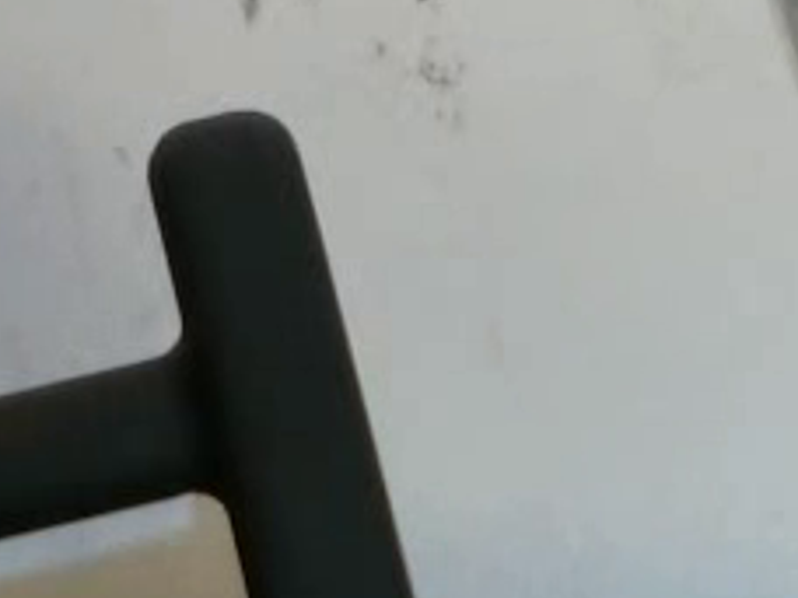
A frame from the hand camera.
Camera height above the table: 25.5 centimetres
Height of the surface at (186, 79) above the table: 0.0 centimetres
